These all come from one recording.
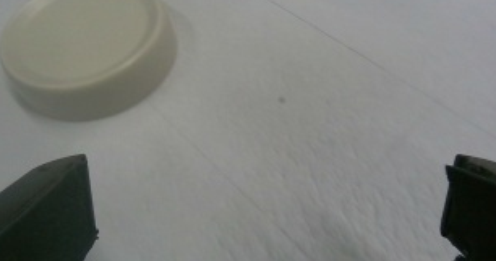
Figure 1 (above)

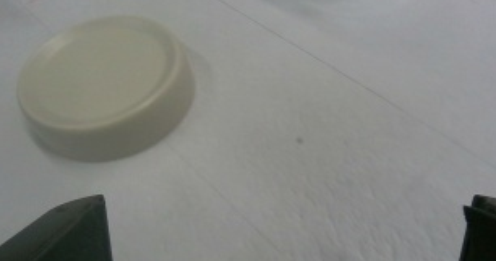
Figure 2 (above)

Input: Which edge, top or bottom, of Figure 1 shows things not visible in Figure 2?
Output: bottom
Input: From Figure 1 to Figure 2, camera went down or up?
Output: up
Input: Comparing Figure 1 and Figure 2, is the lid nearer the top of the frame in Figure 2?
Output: no
